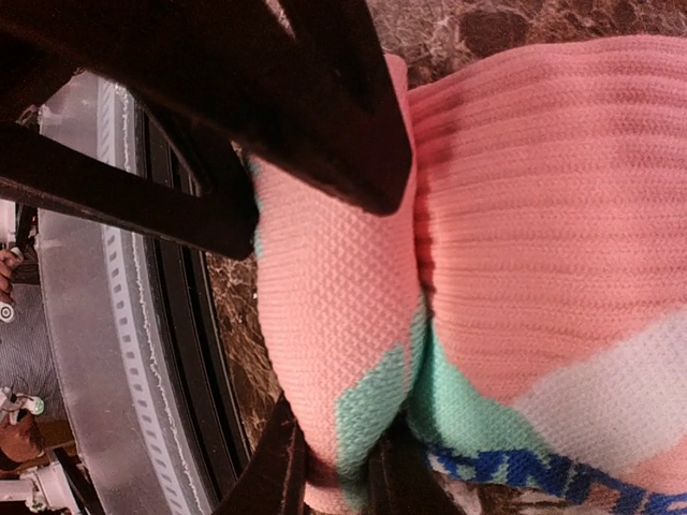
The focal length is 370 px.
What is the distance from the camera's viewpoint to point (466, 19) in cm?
7.6

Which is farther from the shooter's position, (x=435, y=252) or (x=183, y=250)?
(x=183, y=250)

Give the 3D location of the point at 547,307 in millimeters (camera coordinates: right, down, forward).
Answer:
(32, 7, 47)

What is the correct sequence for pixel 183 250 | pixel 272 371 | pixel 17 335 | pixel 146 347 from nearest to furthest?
pixel 272 371 → pixel 183 250 → pixel 146 347 → pixel 17 335

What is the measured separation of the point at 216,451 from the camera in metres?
0.159

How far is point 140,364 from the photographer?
199mm

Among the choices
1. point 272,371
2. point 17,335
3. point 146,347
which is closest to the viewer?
point 272,371

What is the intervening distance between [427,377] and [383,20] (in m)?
0.094

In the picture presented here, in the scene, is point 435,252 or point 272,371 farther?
point 272,371

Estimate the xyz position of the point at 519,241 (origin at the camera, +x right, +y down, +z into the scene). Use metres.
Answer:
(0.028, -0.003, 0.051)

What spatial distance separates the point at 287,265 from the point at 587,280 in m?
0.049

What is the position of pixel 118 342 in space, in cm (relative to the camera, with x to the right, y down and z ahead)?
(-14.9, 5.9, 22.2)

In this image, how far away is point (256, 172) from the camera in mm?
75

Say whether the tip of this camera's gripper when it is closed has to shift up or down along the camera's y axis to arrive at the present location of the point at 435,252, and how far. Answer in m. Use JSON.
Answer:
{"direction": "up", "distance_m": 0.031}

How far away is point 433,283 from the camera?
0.064m

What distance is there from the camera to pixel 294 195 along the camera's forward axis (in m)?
0.066

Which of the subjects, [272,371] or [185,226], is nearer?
[185,226]

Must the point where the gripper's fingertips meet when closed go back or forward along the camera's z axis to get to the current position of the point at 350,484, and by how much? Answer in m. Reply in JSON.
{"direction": "back", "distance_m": 0.019}

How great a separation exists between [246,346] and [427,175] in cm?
10.0

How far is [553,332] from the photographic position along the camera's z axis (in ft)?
0.154

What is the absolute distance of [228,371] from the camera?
5.72 inches

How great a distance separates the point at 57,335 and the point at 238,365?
1.433 feet

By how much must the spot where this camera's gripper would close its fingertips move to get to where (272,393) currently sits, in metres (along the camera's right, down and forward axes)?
(-0.024, 0.020, 0.049)

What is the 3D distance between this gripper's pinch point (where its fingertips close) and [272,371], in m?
0.054

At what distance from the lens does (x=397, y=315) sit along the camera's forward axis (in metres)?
0.061

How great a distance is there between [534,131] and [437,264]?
0.093 feet

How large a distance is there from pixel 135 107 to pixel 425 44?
0.590ft
